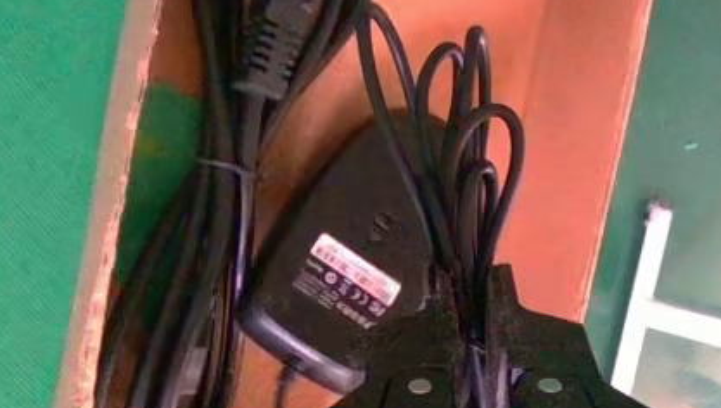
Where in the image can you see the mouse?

348,258

